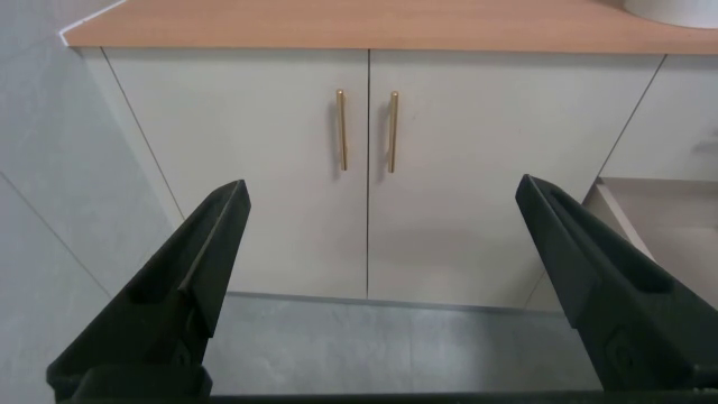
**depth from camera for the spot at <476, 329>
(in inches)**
The spot at <476, 329> sits about 39.5 in away.

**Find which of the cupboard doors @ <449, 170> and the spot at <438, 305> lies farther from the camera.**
That's the spot at <438, 305>.

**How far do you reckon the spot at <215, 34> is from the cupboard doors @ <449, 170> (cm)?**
Straight line: 42.8 cm.

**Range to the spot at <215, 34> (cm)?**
About 51.1 cm from the camera.

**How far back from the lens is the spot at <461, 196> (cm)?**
It's about 69.4 cm away.

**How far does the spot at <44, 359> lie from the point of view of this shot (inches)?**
It's roughly 20.4 in from the lens.

